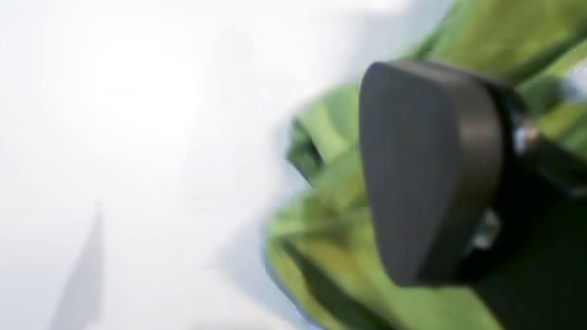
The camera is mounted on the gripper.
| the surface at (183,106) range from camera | 9 in |
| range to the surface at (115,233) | 9 in |
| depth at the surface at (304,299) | 9 in |
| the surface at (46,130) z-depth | 9 in |
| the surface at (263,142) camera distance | 9 in |
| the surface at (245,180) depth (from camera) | 9 in |
